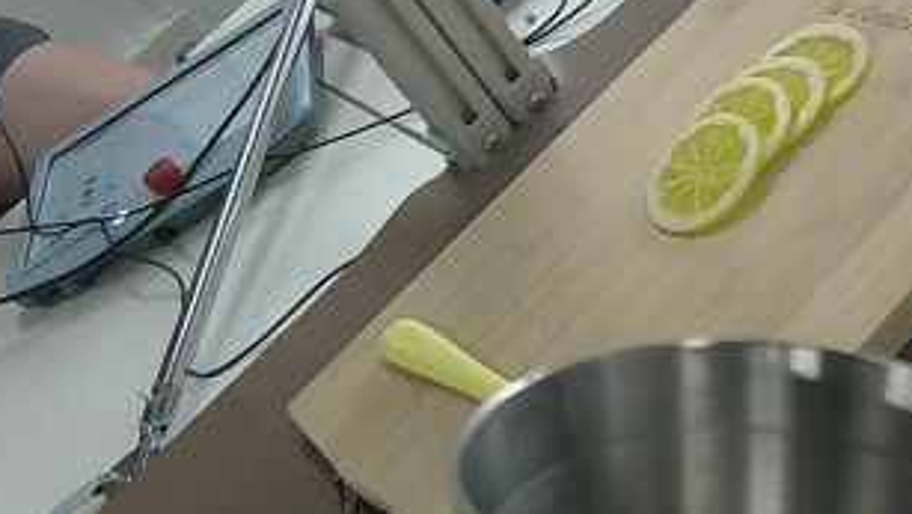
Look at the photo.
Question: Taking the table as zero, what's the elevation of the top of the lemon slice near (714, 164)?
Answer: About 1.0 in.

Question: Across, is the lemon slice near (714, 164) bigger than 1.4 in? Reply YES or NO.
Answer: YES.

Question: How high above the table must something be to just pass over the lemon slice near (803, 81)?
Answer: About 1.0 in.

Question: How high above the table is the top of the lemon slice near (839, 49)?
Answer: About 0.7 in.

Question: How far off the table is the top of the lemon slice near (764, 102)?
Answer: About 1.1 in.

